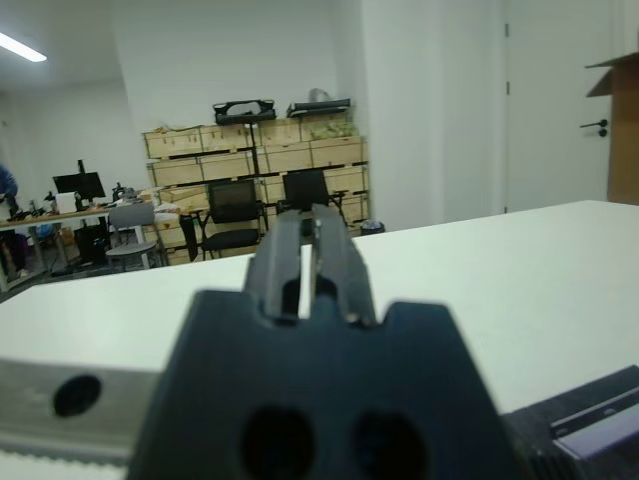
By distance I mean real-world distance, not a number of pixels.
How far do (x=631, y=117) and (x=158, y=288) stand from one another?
2.542 metres

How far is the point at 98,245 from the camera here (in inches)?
118.48

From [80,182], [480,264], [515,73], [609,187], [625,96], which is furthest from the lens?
[80,182]

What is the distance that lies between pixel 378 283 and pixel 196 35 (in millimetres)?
3370

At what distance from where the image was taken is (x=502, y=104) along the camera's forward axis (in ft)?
8.873

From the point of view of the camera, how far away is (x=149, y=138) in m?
2.815

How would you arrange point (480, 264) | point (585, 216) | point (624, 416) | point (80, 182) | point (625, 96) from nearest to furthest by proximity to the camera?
point (624, 416)
point (480, 264)
point (585, 216)
point (625, 96)
point (80, 182)

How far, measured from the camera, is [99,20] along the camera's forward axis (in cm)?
303.2

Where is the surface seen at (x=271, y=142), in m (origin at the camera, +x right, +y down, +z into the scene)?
(-0.303, -0.968, 2.882)

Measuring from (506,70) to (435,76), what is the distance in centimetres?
67.7

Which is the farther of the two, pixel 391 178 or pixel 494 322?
pixel 391 178

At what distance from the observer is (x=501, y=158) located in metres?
2.786

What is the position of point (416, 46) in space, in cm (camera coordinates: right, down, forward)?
(100.2, -170.0, 256.1)

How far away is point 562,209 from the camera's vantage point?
0.744 metres

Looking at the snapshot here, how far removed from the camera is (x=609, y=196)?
192.7 cm

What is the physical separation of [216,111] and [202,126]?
196mm

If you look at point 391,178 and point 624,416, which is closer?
point 624,416

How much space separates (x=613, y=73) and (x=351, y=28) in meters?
1.952

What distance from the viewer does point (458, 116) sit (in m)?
2.694

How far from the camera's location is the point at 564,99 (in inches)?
87.17

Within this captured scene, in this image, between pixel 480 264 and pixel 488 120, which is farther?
pixel 488 120

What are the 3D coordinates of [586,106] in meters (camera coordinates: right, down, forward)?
(2.068, -0.981, 2.077)

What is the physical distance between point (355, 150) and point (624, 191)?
1.943 m
